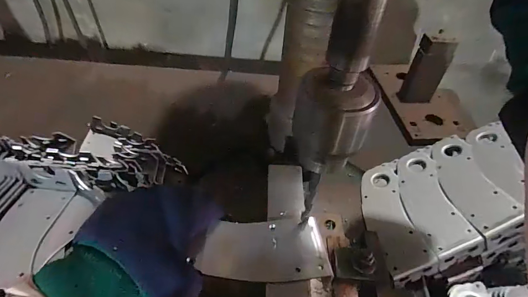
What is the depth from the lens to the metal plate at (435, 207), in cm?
46.9
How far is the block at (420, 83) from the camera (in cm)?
73.5
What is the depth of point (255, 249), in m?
0.300
